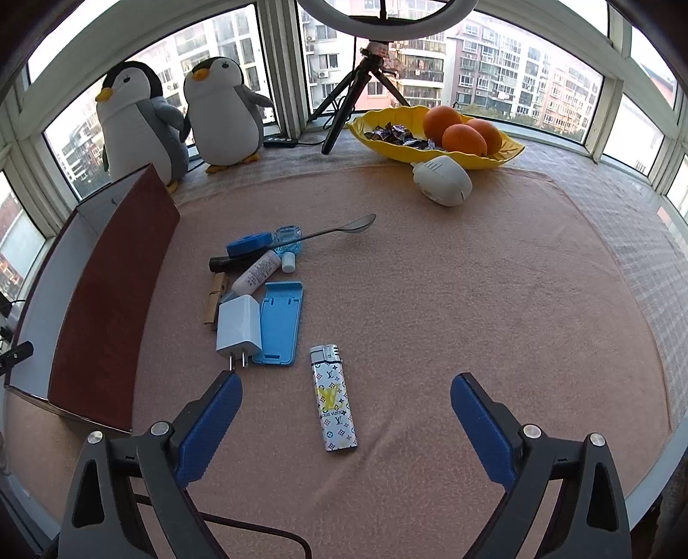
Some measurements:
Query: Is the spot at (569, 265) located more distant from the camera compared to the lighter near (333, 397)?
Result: yes
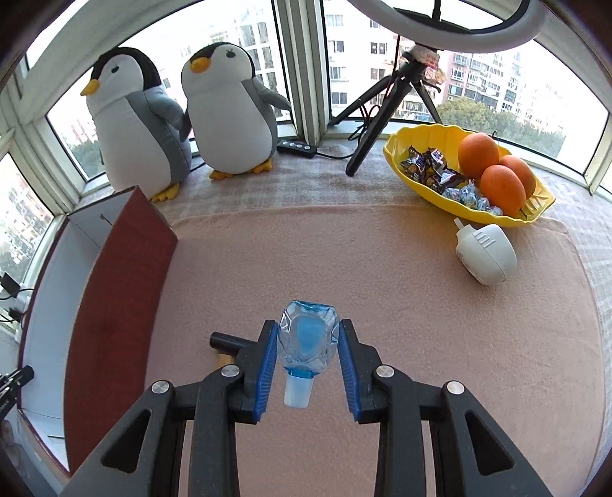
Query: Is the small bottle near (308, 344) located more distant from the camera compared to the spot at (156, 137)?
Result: no
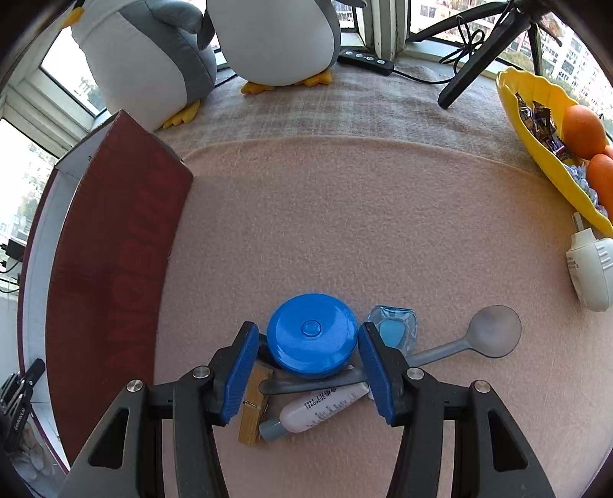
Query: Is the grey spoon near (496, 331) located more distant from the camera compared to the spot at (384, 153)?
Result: no
